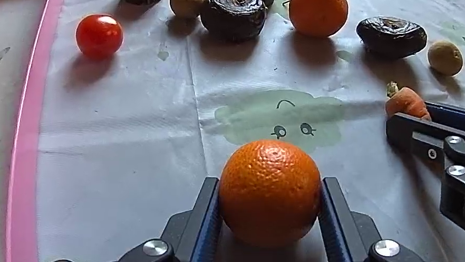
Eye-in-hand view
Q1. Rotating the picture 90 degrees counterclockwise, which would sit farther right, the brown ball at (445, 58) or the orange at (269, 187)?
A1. the orange

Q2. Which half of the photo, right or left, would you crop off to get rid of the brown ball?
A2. right

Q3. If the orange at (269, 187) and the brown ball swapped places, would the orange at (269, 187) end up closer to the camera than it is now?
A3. no

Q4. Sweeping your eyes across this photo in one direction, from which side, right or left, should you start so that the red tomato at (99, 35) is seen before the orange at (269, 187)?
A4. left

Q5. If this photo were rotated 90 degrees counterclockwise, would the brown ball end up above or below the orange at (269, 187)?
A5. above

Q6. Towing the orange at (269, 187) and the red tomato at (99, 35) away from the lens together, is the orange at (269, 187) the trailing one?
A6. yes

